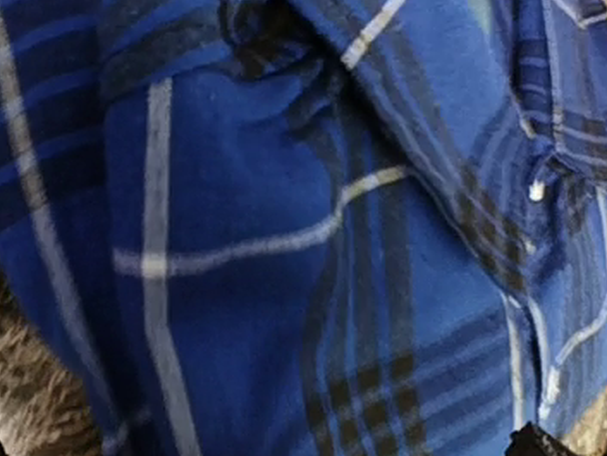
Q: Could you tell me how far apart the spot at [293, 30] and the spot at [398, 446] really are?
a. 6.7 centimetres b. 15.4 centimetres c. 23.4 centimetres d. 10.2 centimetres
A: d. 10.2 centimetres
Q: Is the spot at [398, 446] further away from the camera than the spot at [107, 332]?
a. Yes b. No
A: a. Yes
Q: Given the spot at [370, 377] and the spot at [303, 178], return the one closer to the camera.
a. the spot at [303, 178] b. the spot at [370, 377]
A: a. the spot at [303, 178]
Q: Is it the spot at [602, 267] or the spot at [427, 301] that's farther from the camera?
a. the spot at [427, 301] b. the spot at [602, 267]
A: b. the spot at [602, 267]
Q: What's the range from the camera to the spot at [293, 30]?
a. 10.5 centimetres b. 18.9 centimetres c. 3.2 centimetres d. 5.8 centimetres
A: a. 10.5 centimetres
Q: What's the spatial distance between the spot at [107, 332] and the spot at [427, 301]?
a. 7.4 centimetres b. 3.6 centimetres
A: a. 7.4 centimetres
Q: Length of the straight line joining the spot at [602, 267] and the spot at [370, 377]?
a. 7.4 centimetres b. 14.9 centimetres c. 3.6 centimetres d. 1.8 centimetres
A: b. 14.9 centimetres
